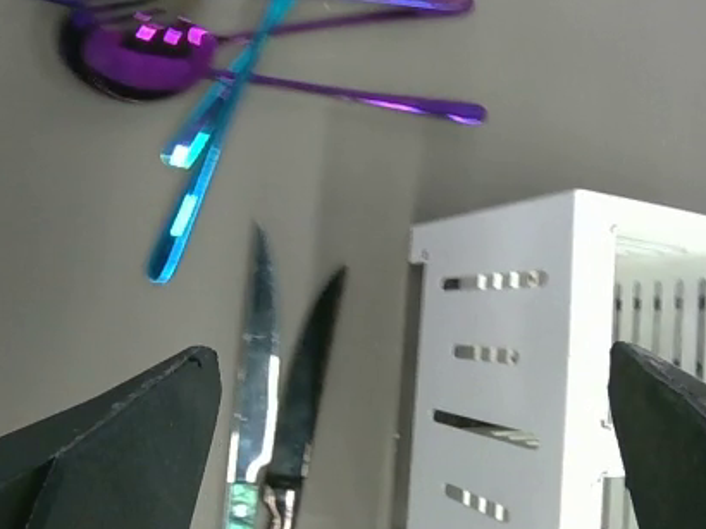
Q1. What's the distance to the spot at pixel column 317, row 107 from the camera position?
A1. From the lens, the spot at pixel column 317, row 107 is about 34.1 cm away.

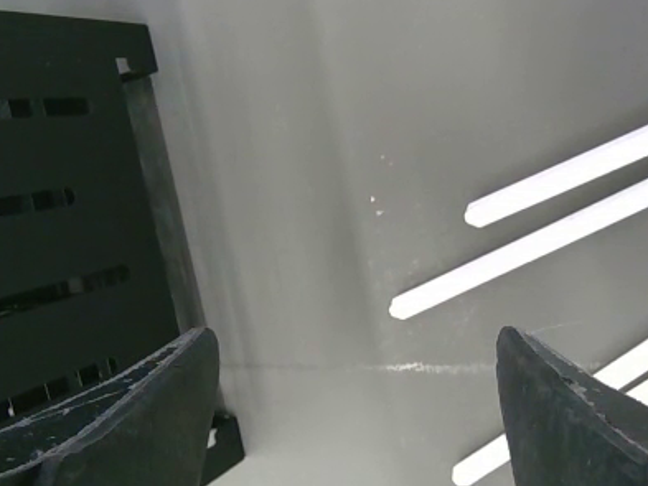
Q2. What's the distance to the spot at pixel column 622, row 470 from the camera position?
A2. From the lens, the spot at pixel column 622, row 470 is about 7.4 cm away.

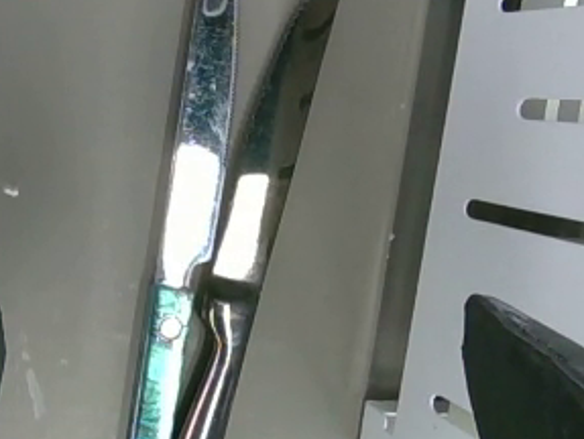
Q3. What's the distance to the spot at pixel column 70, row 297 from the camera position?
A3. From the lens, the spot at pixel column 70, row 297 is about 23.0 cm away.

